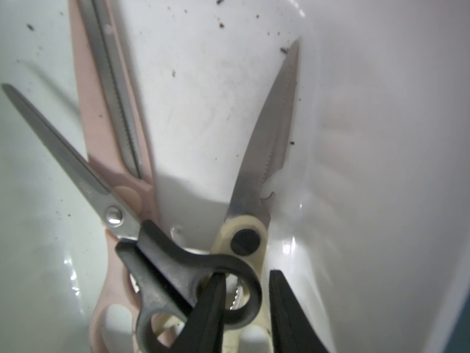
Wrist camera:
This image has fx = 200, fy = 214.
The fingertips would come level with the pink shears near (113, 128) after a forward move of 1.1 in.
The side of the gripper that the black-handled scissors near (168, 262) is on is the left.
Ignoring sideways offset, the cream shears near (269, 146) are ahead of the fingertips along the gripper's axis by 0.9 in.
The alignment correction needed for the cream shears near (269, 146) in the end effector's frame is 0.3 in to the right and 2.3 in up.
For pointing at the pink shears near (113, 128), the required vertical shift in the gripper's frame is up.
